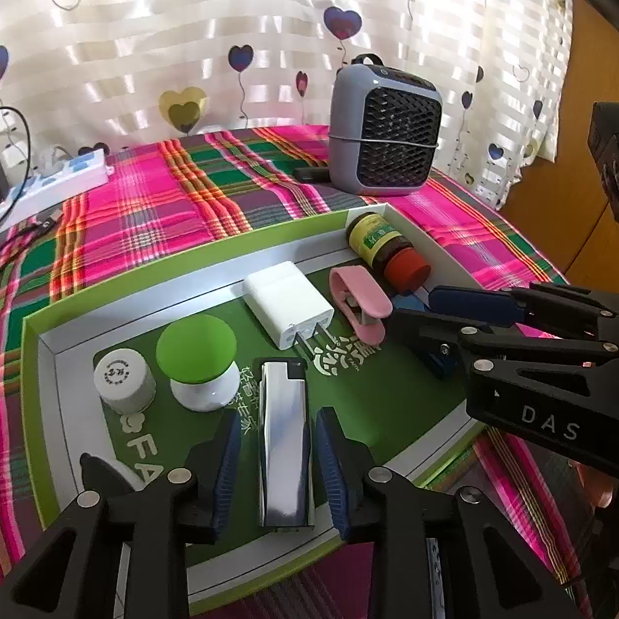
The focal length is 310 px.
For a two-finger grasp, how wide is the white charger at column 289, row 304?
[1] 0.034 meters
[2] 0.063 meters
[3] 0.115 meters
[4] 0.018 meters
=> [1] 0.034 meters
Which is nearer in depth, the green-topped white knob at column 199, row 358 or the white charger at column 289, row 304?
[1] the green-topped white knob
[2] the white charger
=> [1] the green-topped white knob
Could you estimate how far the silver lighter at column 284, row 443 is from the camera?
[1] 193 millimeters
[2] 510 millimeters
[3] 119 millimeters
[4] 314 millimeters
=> [3] 119 millimeters
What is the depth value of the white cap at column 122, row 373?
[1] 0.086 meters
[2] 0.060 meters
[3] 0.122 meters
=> [3] 0.122 meters
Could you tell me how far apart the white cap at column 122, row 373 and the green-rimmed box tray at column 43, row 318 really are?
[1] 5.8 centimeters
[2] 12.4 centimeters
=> [1] 5.8 centimeters
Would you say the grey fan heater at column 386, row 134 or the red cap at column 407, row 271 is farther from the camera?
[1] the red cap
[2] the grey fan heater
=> [2] the grey fan heater
